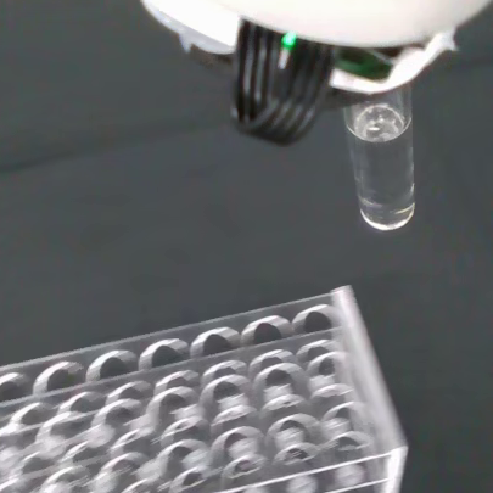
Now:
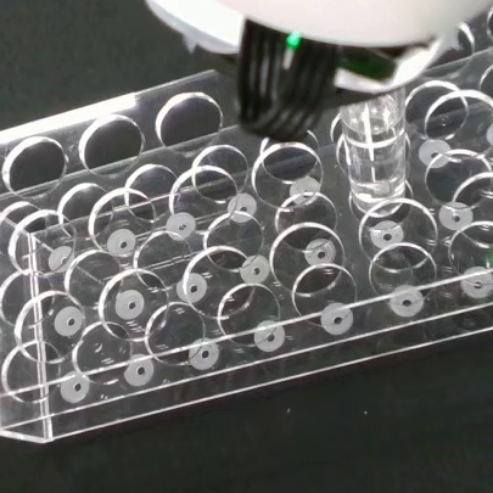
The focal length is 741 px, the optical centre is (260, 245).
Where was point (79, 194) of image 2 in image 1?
out of view
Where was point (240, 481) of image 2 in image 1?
out of view
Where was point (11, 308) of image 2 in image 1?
out of view
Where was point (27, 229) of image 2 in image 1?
out of view
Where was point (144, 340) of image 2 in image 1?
out of view
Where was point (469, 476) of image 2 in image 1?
out of view
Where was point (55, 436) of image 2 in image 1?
out of view
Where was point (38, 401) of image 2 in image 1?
out of view
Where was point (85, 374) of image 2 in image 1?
out of view
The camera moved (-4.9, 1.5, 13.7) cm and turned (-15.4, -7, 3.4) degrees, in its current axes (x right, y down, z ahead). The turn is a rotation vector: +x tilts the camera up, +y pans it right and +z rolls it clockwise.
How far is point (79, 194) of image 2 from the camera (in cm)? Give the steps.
Match in image 1: out of view, so can't triangulate
Estimated depth ≈ 26.9 cm
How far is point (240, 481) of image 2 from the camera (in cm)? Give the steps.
Match in image 1: out of view, so can't triangulate
Estimated depth ≈ 24.5 cm
